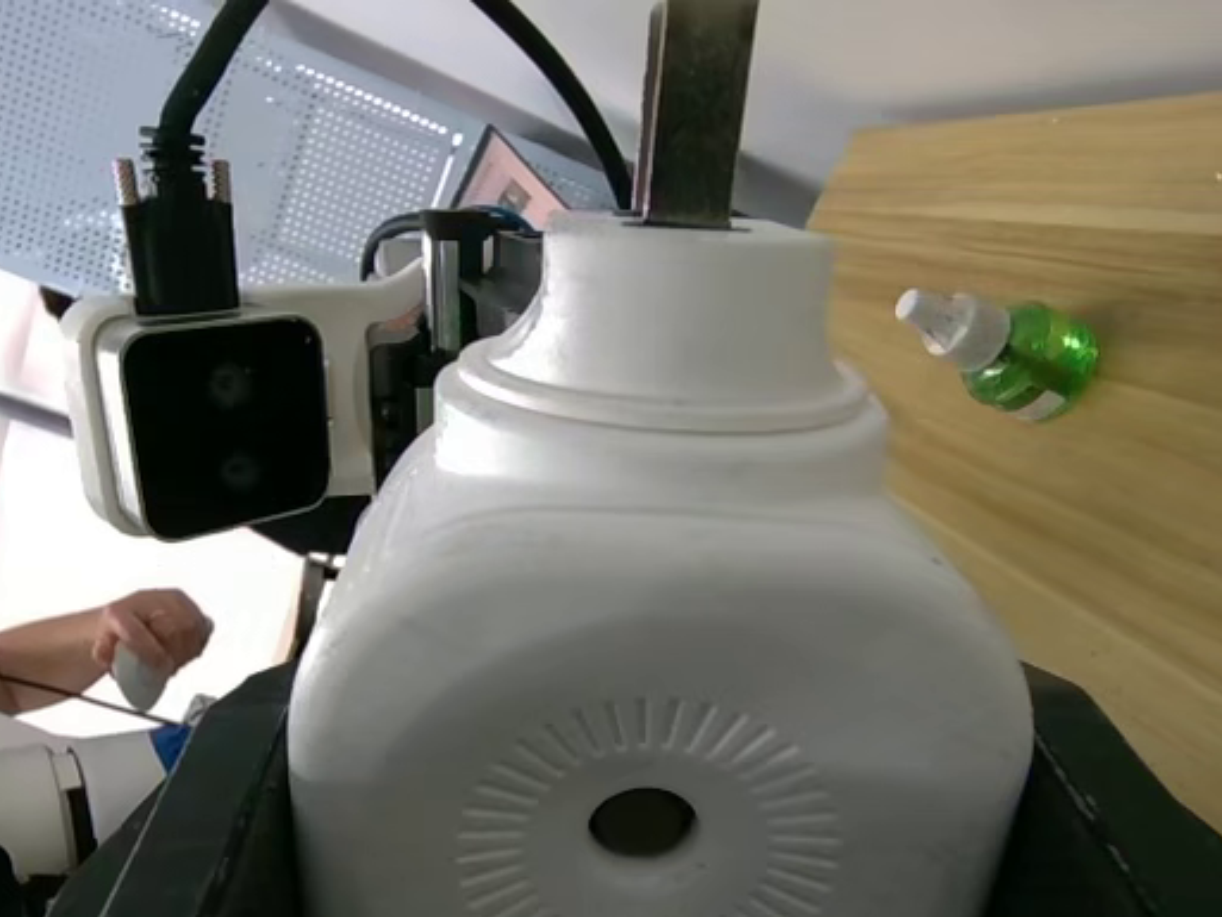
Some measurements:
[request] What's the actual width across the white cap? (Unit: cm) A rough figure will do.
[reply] 3 cm
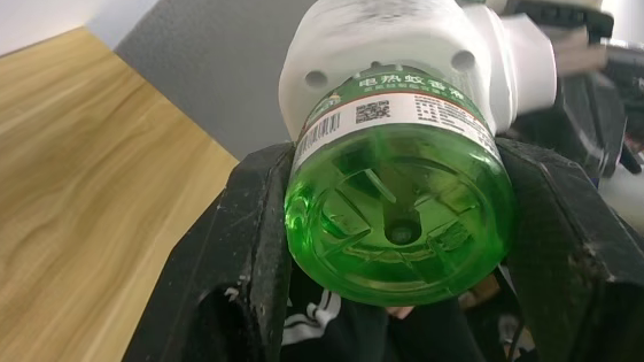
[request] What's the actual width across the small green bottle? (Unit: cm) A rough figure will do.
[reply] 4 cm
